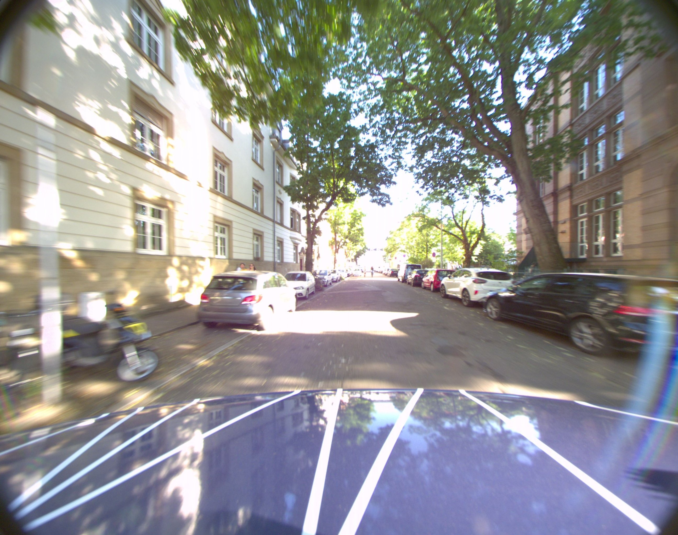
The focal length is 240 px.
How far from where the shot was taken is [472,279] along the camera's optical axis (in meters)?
8.68

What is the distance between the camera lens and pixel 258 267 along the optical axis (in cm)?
1519

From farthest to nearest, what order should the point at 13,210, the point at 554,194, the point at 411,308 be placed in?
the point at 554,194, the point at 411,308, the point at 13,210

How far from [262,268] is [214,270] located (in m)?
4.99

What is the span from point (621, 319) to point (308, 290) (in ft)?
35.7

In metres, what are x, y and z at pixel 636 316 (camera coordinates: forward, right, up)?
(3.68, 4.58, -0.72)

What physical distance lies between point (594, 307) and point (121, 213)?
1132 cm

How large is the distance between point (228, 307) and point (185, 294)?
472 centimetres

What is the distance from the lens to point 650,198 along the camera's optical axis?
1037 cm

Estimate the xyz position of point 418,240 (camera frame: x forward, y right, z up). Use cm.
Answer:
(3872, 1270, 483)

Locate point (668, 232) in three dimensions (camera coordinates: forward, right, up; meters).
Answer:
(9.68, 13.35, 1.52)

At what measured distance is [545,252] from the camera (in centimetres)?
1098

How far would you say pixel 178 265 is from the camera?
28.7 ft

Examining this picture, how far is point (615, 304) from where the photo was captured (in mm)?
3989

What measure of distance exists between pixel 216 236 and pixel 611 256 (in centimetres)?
2089

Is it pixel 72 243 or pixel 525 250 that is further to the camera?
pixel 525 250

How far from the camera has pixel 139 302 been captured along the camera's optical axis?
23.8 ft

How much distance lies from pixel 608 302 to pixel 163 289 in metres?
11.3

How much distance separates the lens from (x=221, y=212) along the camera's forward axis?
450 inches

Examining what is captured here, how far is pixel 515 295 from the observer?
6046 millimetres

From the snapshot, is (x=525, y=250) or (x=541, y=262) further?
(x=525, y=250)

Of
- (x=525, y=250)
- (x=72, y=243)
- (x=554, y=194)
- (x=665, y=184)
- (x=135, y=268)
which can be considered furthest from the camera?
(x=525, y=250)

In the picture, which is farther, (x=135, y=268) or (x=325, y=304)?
(x=325, y=304)
